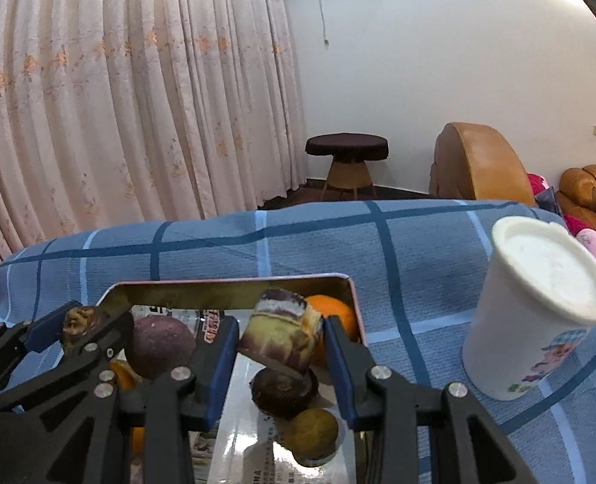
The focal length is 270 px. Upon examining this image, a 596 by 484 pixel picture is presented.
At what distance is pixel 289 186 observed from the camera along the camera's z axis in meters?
2.338

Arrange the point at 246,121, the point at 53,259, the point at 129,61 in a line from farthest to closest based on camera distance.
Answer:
the point at 246,121
the point at 129,61
the point at 53,259

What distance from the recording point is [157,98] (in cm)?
99.3

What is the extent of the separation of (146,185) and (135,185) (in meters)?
0.063

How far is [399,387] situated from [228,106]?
1761 millimetres

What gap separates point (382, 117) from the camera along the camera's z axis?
80.55 inches

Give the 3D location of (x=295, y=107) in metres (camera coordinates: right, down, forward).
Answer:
(-0.006, -1.181, 2.113)

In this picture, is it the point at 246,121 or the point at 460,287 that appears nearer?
the point at 460,287

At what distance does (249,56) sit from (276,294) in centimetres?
200.5

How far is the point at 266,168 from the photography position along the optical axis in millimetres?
2001

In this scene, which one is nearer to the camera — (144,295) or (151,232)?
(144,295)

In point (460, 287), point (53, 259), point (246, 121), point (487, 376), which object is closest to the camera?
point (487, 376)

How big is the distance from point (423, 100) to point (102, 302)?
2.386 metres

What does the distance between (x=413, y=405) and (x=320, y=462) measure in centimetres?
9.0

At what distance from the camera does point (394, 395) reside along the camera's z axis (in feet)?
0.211

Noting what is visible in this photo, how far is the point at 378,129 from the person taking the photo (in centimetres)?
211.8

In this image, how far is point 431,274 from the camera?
0.202 meters

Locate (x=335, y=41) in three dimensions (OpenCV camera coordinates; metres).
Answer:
(0.356, -1.741, 1.795)

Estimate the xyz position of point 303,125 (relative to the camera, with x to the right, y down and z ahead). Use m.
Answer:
(0.061, -1.085, 2.304)

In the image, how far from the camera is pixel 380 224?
0.222 m

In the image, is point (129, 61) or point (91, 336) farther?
point (129, 61)

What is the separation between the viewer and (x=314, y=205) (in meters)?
0.247

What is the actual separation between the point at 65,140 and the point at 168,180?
1.941ft
